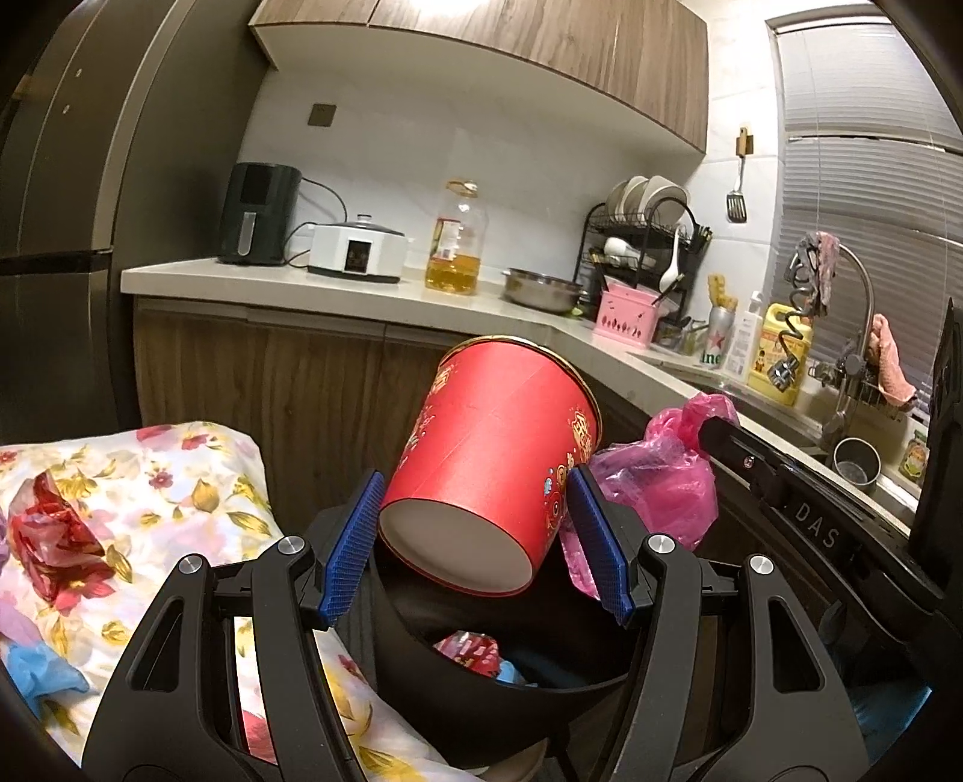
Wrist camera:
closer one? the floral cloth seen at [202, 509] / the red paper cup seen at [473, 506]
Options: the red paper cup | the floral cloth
the red paper cup

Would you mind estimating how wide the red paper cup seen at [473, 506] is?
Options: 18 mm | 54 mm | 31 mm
54 mm

